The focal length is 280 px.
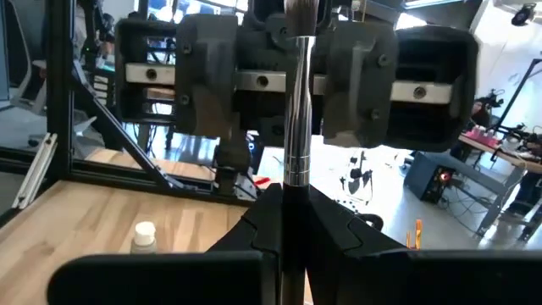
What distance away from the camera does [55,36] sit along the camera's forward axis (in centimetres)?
49.9

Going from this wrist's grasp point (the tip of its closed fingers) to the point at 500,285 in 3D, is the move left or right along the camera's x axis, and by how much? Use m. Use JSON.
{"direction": "right", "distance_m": 0.019}

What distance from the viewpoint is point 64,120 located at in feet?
1.83

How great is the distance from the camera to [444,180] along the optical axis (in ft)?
10.37

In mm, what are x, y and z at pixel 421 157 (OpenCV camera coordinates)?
(1853, 92, 3350)

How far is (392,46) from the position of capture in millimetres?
125

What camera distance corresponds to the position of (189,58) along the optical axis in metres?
0.13

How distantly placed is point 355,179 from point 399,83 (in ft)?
8.27

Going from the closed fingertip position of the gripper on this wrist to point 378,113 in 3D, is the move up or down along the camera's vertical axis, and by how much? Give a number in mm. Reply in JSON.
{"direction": "up", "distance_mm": 35}

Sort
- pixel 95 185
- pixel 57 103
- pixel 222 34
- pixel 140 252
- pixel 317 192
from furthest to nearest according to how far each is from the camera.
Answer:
pixel 95 185, pixel 57 103, pixel 140 252, pixel 222 34, pixel 317 192

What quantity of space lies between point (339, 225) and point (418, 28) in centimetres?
11.6

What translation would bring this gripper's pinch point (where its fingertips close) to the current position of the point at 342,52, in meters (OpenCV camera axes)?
(0.022, -0.062, 0.015)

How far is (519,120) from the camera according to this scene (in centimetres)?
356.2

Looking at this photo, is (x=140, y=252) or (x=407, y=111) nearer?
(x=407, y=111)

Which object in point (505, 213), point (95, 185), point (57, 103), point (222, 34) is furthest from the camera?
point (505, 213)

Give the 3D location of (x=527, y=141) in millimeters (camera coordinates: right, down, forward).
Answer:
(2580, -85, 2732)

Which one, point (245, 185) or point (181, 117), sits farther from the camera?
point (245, 185)

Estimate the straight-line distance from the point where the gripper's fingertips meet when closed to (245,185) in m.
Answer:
0.62

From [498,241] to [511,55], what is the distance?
2523 millimetres

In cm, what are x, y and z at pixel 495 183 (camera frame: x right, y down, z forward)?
(225.6, 33.7, 271.8)

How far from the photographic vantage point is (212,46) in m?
0.13

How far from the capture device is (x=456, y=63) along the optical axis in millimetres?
137

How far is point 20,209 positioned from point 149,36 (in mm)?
541

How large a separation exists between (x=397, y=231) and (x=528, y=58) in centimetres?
314.7

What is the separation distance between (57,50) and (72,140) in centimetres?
18.5

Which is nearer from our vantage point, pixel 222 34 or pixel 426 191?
pixel 222 34

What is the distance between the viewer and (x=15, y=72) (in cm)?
302.8
